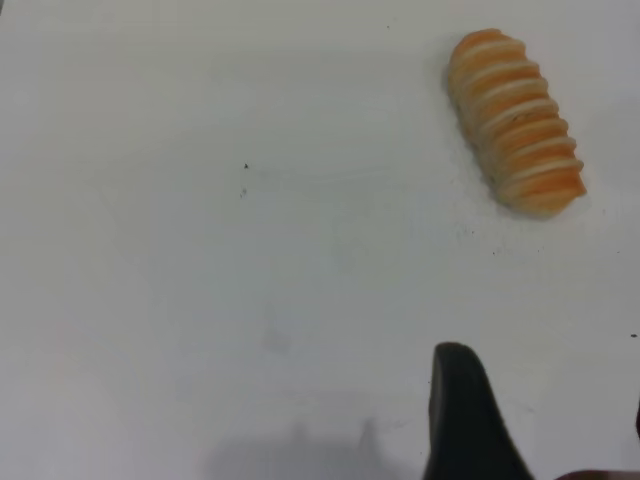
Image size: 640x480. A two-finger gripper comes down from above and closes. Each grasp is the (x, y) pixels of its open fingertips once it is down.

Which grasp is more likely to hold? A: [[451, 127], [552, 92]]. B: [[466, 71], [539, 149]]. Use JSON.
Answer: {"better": "A", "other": "too_narrow"}

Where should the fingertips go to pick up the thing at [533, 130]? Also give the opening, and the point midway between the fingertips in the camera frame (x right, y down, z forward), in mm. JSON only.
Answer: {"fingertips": [[454, 131], [569, 134]], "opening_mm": 83, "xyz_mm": [136, -84, 451]}

